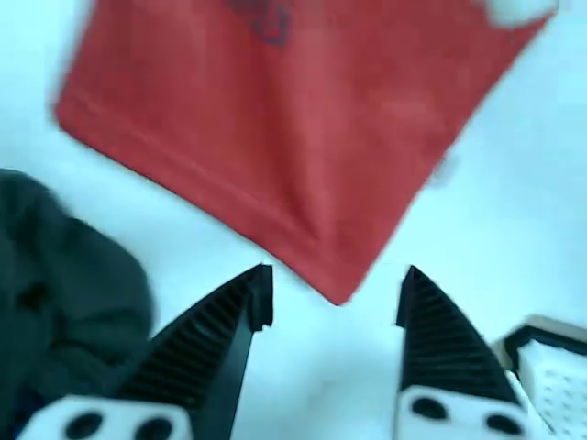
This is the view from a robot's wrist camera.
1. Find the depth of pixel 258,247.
20.0 cm.
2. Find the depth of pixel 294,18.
16.0 cm.
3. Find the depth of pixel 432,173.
18.2 cm.
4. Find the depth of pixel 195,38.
16.4 cm.
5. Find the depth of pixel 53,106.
17.7 cm.
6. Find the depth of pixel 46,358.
19.9 cm.
